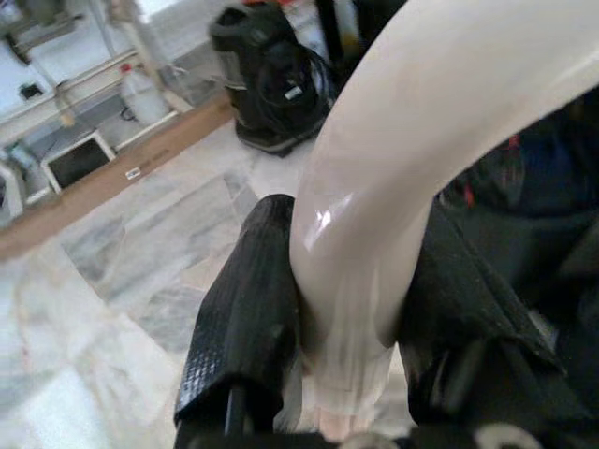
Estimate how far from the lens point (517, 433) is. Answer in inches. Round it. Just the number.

3

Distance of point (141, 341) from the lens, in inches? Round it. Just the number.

36

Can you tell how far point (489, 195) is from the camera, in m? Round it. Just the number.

0.64

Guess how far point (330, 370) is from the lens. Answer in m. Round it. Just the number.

0.08

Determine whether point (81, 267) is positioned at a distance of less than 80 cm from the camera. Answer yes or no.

no

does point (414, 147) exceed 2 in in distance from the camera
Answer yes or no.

yes

